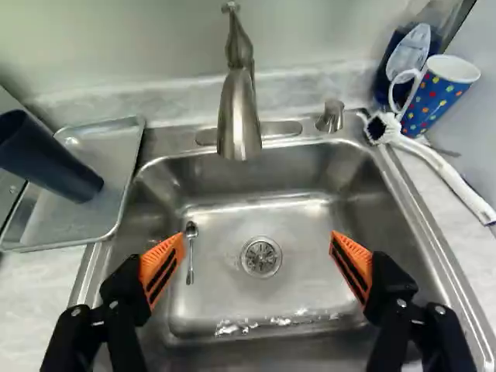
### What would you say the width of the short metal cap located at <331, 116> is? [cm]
5cm

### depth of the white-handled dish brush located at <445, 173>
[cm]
36cm

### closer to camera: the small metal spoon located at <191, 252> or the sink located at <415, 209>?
The sink

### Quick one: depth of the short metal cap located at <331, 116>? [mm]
423mm

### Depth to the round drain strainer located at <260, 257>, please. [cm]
52cm

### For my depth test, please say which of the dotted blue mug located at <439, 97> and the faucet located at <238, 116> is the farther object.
The dotted blue mug

